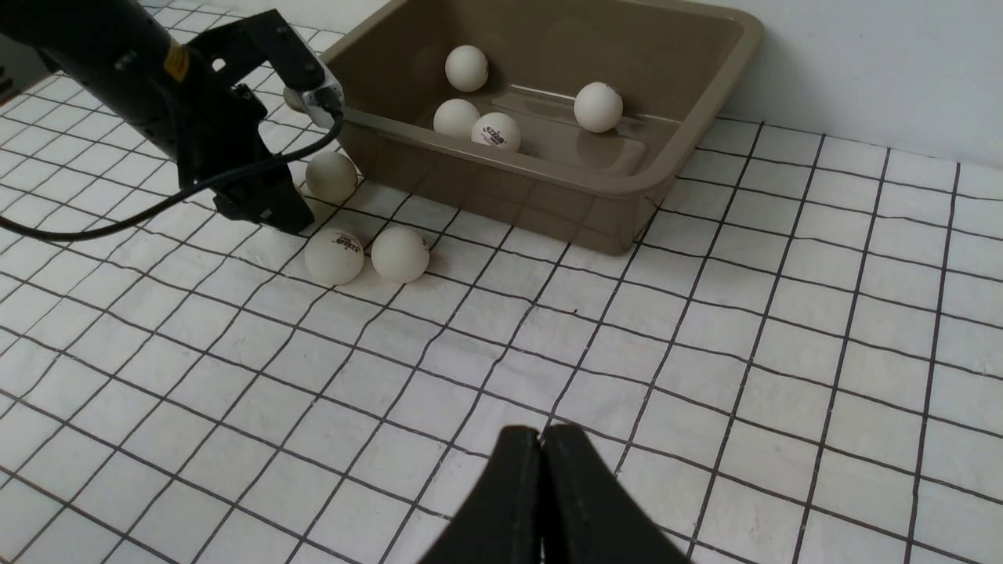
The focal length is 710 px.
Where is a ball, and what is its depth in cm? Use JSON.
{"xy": [597, 100], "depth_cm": 59.1}
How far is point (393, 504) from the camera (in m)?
0.402
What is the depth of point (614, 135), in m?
0.609
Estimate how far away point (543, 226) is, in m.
0.526
